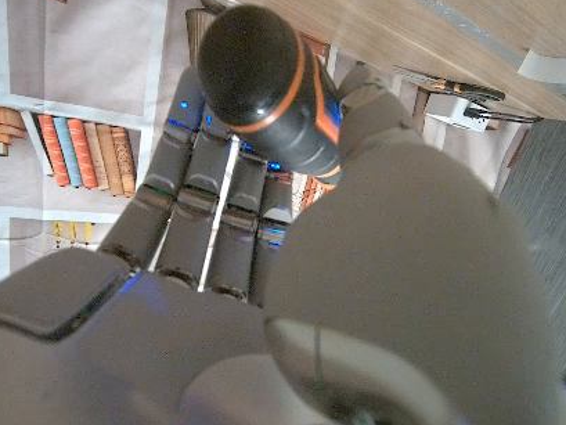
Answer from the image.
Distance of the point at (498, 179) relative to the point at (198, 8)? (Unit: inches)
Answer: Approximately 35.7 inches
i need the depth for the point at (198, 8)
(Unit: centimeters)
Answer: Approximately 46.0 centimeters
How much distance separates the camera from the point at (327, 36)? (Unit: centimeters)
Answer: Approximately 54.8 centimeters
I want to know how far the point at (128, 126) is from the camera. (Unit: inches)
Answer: Approximately 18.3 inches
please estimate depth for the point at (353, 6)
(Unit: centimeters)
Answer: Approximately 39.9 centimeters
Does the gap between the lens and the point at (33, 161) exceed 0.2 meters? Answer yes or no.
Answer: Yes
